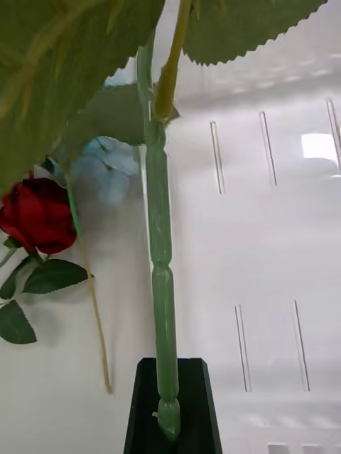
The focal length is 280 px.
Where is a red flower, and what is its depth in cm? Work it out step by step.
Location: (42, 215)
Endpoints: (38, 179), (38, 248)
Apparent span = 248 - 179 = 69 px
Physical span: about 6.6 cm
Distance from the camera = focal length * physical span / apparent span = 280 * 6.6 / 69 = 26.8 cm
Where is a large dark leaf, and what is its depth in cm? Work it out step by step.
Location: (53, 274)
Endpoints: (25, 284), (79, 266)
Apparent span = sqrt((79 - 25)^2 + (284 - 266)^2) = 57 px
Physical span: about 5.9 cm
Distance from the camera = focal length * physical span / apparent span = 280 * 5.9 / 57 = 29.0 cm
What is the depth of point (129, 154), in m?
0.299
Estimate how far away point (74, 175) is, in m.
0.310
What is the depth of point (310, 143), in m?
0.251
